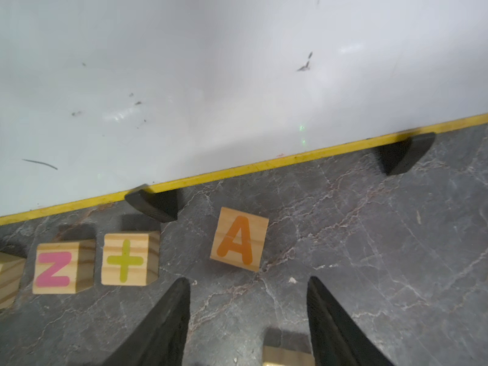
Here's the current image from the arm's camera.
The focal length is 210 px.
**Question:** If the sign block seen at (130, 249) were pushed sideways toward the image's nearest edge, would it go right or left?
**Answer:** left

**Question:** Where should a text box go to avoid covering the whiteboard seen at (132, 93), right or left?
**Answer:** right

